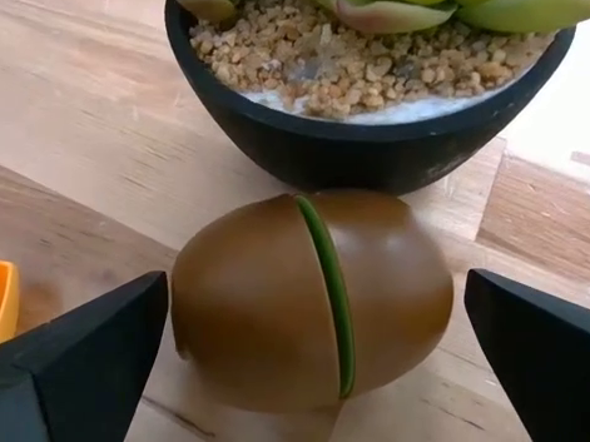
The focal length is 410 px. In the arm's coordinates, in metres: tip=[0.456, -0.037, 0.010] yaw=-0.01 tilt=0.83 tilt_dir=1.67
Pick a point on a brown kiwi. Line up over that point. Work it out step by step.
Brown kiwi: pixel (312, 296)
Where the gripper would land: (323, 286)
Offset right in the image ≈ -0.002 m
Offset up in the image ≈ -0.011 m
Image right, in the arm's axes = (cos(yaw), sin(yaw)) = (cos(-0.01), sin(-0.01)) = (1.000, -0.010)
Image up, in the arm's axes = (-sin(yaw), cos(yaw)) = (0.010, 1.000)
Move = offset right × image right + offset up × image up = -0.002 × (1.000, -0.010) + (-0.011) × (0.010, 1.000) = (-0.002, -0.011) m
Target = tip + move = (0.456, -0.037) + (-0.002, -0.011) = (0.454, -0.048) m
Distance to move = √((-0.002)² + (-0.011)²) = 0.011 m
Lined up before moving (within 0.02 m)? 0.011 < 0.02, so yes
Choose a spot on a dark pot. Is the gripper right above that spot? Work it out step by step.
Dark pot: pixel (368, 117)
Where the gripper would land: (323, 286)
Offset right in the image ≈ 0.012 m
Offset up in the image ≈ 0.023 m
Image right, in the arm's axes = (cos(yaw), sin(yaw)) = (cos(-0.01), sin(-0.01)) = (1.000, -0.010)
Image up, in the arm's axes = (-sin(yaw), cos(yaw)) = (0.010, 1.000)
Move = offset right × image right + offset up × image up = 0.012 × (1.000, -0.010) + 0.023 × (0.010, 1.000) = (0.012, 0.023) m
Target = tip + move = (0.456, -0.037) + (0.012, 0.023) = (0.468, -0.014) m
Distance to move = √(0.012² + 0.023²) = 0.026 m
Lined up (within 0.02 m)? 0.026 ≥ 0.02, so no
